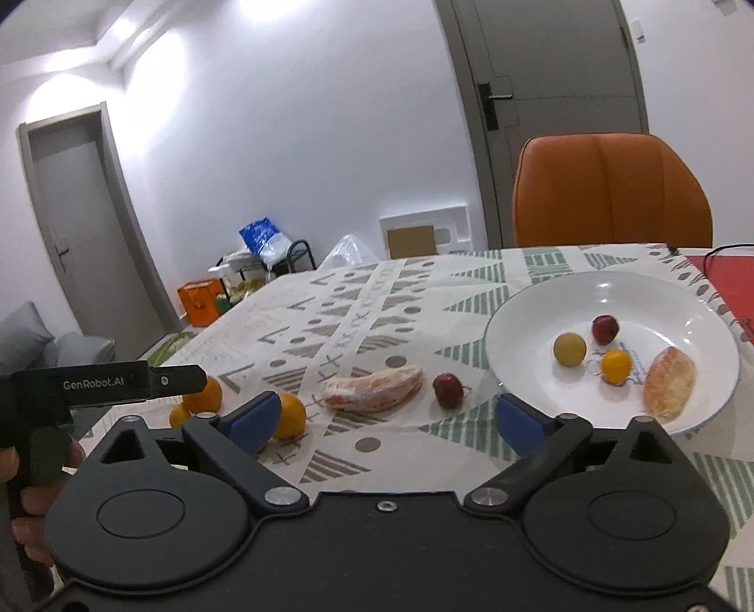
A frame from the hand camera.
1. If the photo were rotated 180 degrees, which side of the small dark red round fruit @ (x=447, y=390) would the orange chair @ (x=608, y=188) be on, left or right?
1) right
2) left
2
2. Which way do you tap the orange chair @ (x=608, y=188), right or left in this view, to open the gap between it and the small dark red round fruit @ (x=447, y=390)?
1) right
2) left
1
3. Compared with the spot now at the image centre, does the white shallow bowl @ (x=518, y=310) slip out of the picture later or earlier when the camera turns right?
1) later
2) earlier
1
